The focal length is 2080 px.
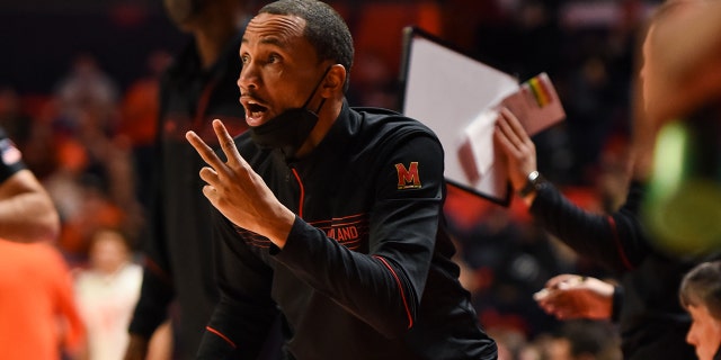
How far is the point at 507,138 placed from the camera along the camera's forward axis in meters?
6.73

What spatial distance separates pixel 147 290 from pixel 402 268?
315cm

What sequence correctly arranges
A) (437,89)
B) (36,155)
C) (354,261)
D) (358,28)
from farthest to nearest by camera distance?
(358,28), (36,155), (437,89), (354,261)

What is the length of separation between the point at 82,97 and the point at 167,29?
77.0 inches

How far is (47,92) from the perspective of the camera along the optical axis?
1033 inches

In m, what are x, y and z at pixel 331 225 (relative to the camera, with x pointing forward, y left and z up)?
(4.97, 0.07, -0.11)

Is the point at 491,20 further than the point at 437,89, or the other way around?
the point at 491,20

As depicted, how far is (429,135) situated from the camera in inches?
199

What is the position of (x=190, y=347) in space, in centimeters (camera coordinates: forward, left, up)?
(741, 60, -60)

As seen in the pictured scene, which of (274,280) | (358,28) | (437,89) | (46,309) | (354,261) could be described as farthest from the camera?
(358,28)

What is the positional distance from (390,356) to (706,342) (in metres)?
1.43

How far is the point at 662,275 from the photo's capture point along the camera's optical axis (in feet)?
22.0

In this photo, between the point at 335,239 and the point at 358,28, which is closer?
the point at 335,239

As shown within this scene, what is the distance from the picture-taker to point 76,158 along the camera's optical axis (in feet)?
73.7

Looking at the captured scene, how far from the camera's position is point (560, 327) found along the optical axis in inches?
601

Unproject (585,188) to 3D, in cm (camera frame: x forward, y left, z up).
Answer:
(2058, -222, -8)

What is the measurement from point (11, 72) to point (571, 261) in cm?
1117

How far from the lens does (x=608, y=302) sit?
6.97 meters

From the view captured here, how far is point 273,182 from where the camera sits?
208 inches

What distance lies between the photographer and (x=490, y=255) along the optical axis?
18.0 metres

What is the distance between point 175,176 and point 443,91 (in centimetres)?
127

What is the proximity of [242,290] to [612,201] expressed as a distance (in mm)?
11006

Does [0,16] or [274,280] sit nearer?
[274,280]
